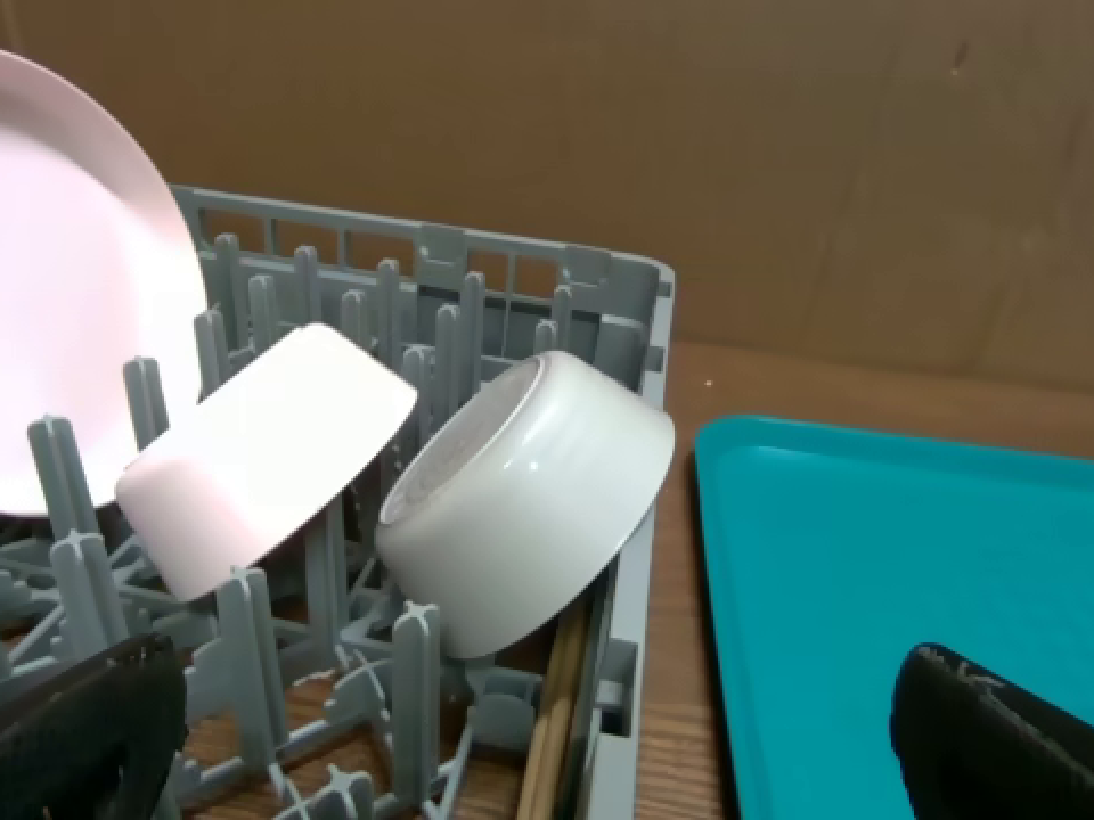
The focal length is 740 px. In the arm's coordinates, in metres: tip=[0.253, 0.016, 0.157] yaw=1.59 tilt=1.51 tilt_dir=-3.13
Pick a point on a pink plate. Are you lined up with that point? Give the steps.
Pink plate: pixel (5, 265)
Where the gripper would land, going straight down: below the picture
Gap right in the picture ≈ -0.219 m
Gap up in the picture ≈ 0.227 m
Picture right, in the arm's axes = (cos(yaw), sin(yaw)) = (cos(1.59), sin(1.59)) = (-0.019, 1.000)
Picture up, in the arm's axes = (-sin(yaw), cos(yaw)) = (-1.000, -0.019)
Move = gap right × picture right + gap up × picture up = -0.219 × (-0.019, 1.000) + 0.227 × (-1.000, -0.019) = (-0.223, -0.223) m
Goal = tip + move = (0.253, 0.016) + (-0.223, -0.223) = (0.030, -0.207) m
Distance to move = √((-0.223)² + (-0.223)²) = 0.315 m
Lined up (within 0.02 m)? 0.315 ≥ 0.02, so no
